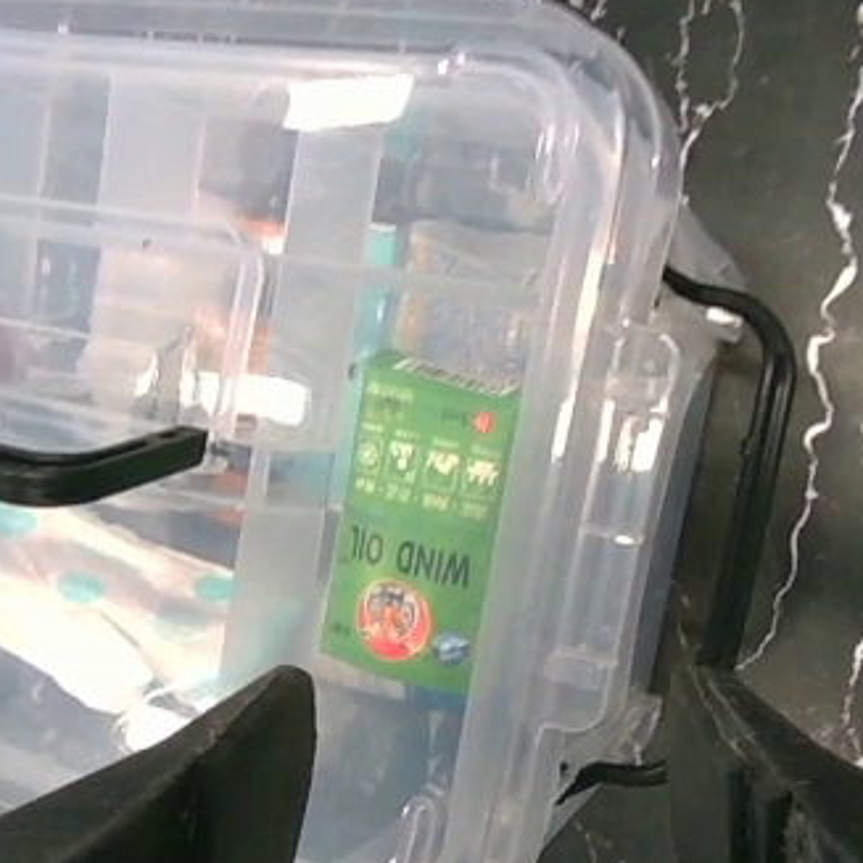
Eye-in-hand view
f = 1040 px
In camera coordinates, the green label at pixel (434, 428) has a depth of 18.6 centimeters.
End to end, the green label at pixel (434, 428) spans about 5.7 centimeters.
